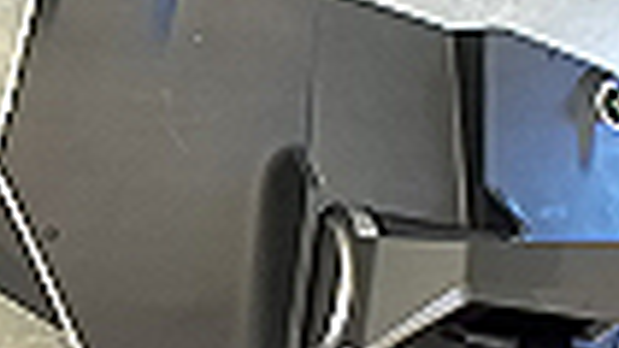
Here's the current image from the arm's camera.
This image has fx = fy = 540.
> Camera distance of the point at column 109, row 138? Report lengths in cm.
40.8 centimetres
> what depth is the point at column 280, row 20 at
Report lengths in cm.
48.5 centimetres
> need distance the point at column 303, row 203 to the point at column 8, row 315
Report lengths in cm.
46.2 centimetres
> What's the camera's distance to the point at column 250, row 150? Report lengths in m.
0.440 metres
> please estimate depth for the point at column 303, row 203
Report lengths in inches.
16.3 inches
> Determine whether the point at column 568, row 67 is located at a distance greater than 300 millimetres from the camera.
Yes
